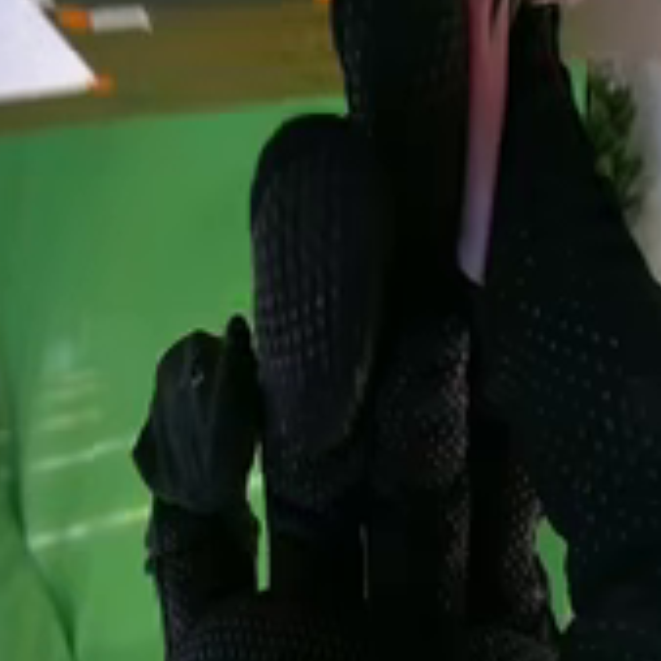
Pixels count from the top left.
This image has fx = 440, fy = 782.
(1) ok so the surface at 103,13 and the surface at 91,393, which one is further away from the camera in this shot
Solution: The surface at 91,393.
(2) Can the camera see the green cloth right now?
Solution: Yes.
